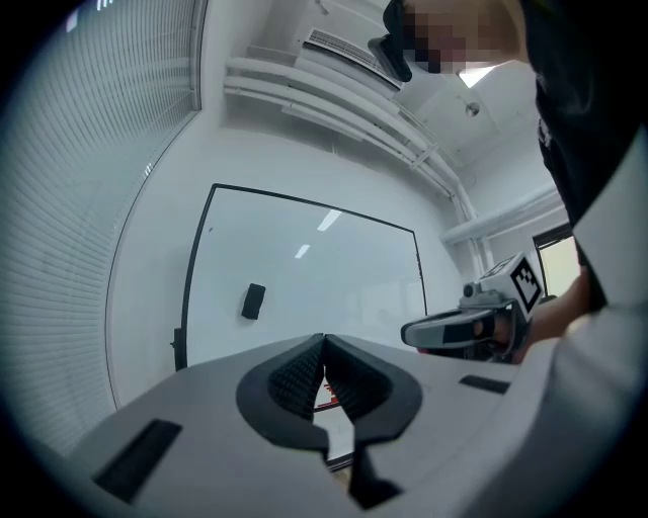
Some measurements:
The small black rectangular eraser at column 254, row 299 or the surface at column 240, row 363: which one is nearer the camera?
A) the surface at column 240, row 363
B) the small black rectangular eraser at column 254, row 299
A) the surface at column 240, row 363
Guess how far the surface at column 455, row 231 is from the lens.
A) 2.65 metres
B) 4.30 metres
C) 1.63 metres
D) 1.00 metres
C) 1.63 metres
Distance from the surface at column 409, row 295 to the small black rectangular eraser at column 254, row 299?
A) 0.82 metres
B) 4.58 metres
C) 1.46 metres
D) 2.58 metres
A) 0.82 metres
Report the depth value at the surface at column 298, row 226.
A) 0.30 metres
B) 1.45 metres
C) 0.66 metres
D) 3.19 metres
C) 0.66 metres
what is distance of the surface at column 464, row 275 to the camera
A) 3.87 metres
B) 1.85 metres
B) 1.85 metres
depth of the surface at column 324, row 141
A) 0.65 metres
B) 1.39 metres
B) 1.39 metres
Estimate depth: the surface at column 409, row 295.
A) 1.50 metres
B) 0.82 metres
B) 0.82 metres
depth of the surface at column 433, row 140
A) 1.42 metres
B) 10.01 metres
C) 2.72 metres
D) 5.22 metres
A) 1.42 metres
